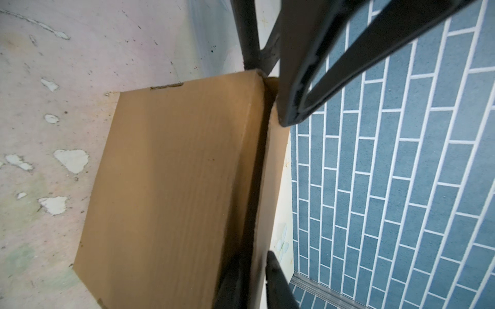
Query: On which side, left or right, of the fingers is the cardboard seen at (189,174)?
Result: Confirmed: left.
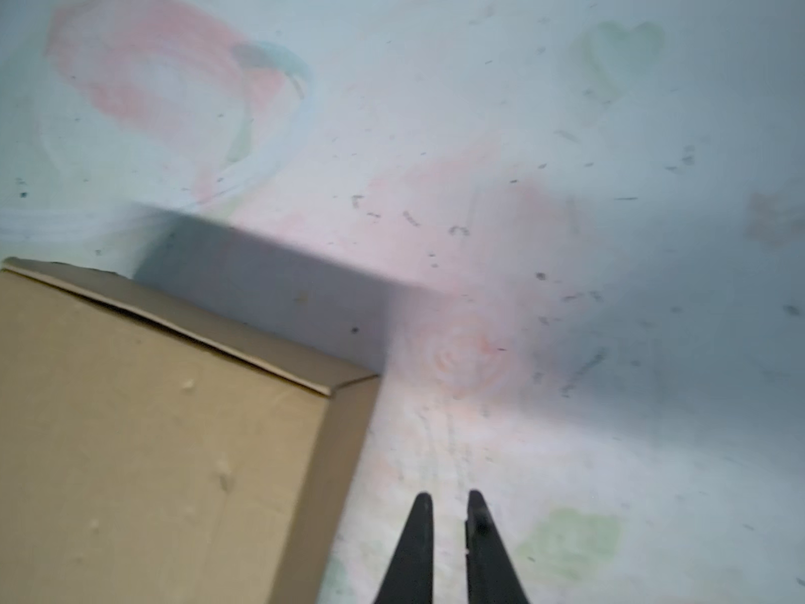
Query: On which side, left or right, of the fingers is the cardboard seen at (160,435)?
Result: Confirmed: left.
